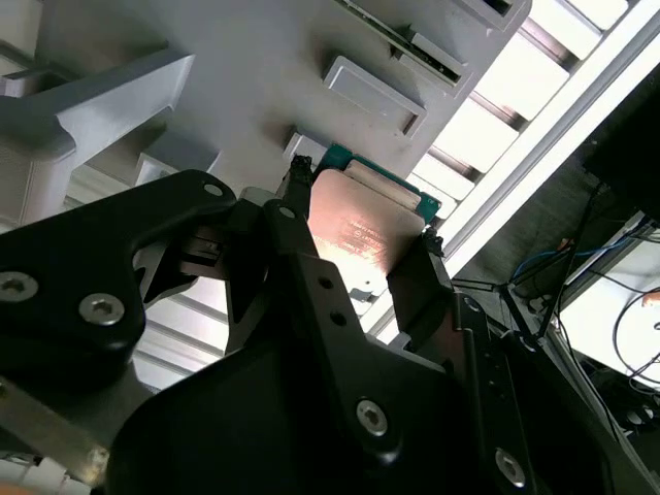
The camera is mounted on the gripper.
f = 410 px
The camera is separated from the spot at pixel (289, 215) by 107 millimetres.
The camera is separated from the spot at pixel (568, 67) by 227 millimetres.
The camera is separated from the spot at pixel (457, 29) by 210 millimetres.
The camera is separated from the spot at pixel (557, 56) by 224 millimetres.
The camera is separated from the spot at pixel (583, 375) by 1071 millimetres.
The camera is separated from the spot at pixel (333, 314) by 79 millimetres.
